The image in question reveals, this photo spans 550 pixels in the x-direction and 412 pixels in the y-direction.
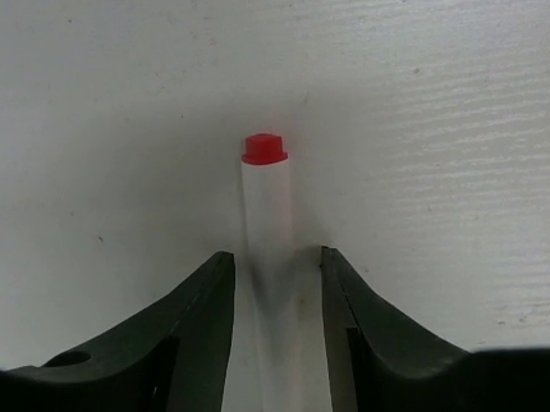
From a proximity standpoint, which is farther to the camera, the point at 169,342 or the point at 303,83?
the point at 303,83

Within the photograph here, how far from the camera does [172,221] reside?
0.155 m

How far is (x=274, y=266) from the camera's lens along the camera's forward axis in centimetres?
14.9

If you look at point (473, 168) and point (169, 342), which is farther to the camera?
point (473, 168)

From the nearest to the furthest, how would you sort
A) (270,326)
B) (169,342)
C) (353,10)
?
(169,342) < (353,10) < (270,326)

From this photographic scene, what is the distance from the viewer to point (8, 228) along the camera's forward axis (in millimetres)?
162

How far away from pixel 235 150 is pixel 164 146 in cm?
2.1

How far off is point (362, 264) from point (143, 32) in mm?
92

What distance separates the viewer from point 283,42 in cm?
13.7

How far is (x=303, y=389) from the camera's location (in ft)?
0.546

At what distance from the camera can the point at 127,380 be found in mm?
62

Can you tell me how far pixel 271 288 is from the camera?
0.151 meters

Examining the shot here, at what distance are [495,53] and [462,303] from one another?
0.242 feet

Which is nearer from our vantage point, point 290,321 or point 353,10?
point 353,10

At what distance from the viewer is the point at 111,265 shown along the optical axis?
162 millimetres

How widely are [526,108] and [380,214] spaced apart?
0.163ft

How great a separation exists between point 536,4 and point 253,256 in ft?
0.339

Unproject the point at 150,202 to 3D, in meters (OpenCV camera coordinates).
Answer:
(-0.038, -0.001, 0.154)

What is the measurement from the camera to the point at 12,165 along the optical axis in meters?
0.156

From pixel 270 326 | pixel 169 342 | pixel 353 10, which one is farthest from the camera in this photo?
pixel 270 326

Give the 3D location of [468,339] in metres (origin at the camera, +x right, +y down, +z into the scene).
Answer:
(0.060, 0.042, 0.156)

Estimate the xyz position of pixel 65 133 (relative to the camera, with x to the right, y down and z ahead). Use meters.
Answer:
(-0.062, -0.021, 0.151)

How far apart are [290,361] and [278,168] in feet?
0.203
